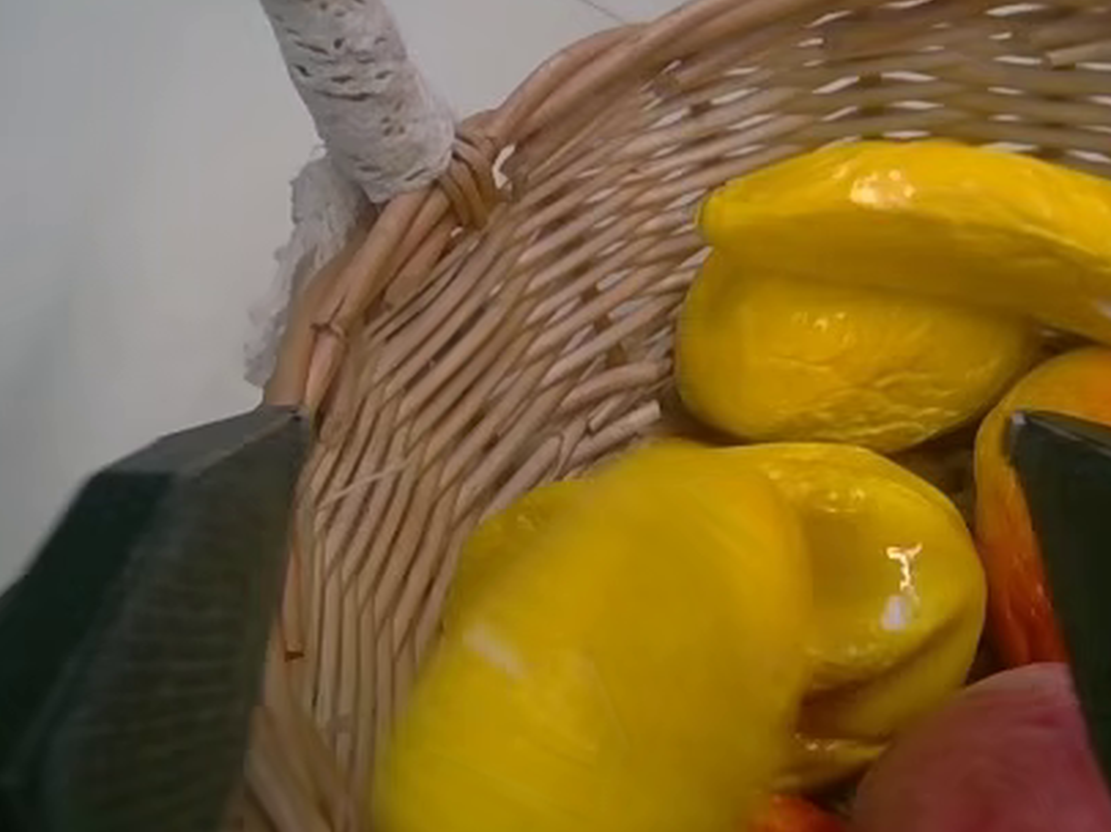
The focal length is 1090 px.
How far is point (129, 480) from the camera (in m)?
0.076
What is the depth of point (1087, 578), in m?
0.088
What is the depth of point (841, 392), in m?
0.200
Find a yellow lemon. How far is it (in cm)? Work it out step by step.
Pixel: (786, 357)
Edges: (680, 334), (991, 400)
Size in pixels = √((991 - 680)² + (400 - 334)²) = 318 px
True size ≈ 5.9 cm
Depth = focal length × true size / size in pixels = 1090 × 5.9 / 318 = 20.2 cm
